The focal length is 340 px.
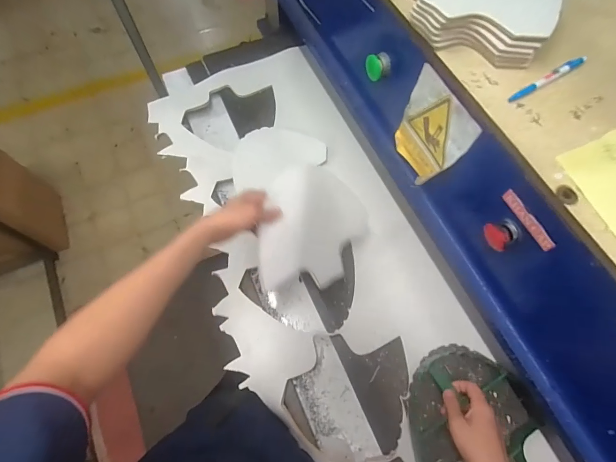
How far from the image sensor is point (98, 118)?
6.305 feet

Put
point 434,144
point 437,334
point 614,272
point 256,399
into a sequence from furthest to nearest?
point 437,334 > point 256,399 > point 434,144 > point 614,272

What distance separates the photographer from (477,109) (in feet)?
1.350

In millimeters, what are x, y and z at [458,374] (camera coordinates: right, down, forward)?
(268, 256, 598)

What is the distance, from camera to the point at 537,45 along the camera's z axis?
16.61 inches

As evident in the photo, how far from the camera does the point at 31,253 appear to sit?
158.9 centimetres

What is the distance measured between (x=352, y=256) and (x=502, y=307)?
0.862 ft

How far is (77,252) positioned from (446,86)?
1.854 m

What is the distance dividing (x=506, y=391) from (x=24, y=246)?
6.347 feet

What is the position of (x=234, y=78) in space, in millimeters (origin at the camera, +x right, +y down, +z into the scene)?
(-189, -388, 856)

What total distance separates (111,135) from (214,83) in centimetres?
139.9

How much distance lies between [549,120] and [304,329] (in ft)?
1.638

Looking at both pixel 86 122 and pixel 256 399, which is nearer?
pixel 256 399

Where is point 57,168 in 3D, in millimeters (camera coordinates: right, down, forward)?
(-1353, -338, 1810)

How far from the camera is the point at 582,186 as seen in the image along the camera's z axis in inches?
15.29

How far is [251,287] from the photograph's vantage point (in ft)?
2.147

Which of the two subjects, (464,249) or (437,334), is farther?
(437,334)

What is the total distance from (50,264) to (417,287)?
1751 millimetres

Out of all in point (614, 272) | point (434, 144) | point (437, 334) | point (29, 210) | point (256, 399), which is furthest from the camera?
point (29, 210)

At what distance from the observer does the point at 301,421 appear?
0.553 meters

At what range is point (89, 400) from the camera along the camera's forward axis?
1.163 feet

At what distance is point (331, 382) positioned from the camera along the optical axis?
610mm

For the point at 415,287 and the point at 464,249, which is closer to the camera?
the point at 464,249
